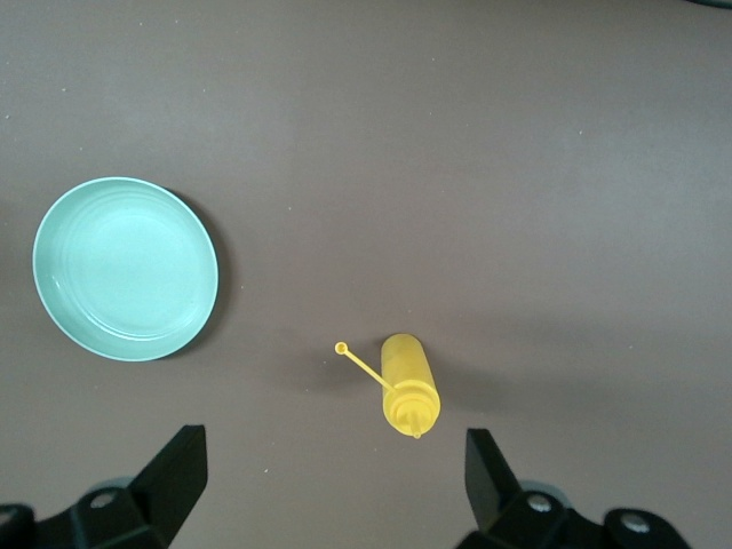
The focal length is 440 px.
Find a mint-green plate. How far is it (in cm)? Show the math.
Pixel: (126, 271)
Endpoints: (33, 269), (216, 269)
Size in the image = 216 - 33 = 183 px
Physical size ~ 19.7 cm
Distance from the camera = focal length * physical size / size in the image = 440 * 19.7 / 183 = 47.4 cm
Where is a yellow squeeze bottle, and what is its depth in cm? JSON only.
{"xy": [410, 391], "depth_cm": 35.3}
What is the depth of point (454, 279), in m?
0.486
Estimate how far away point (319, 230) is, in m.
0.481
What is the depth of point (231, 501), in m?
0.537
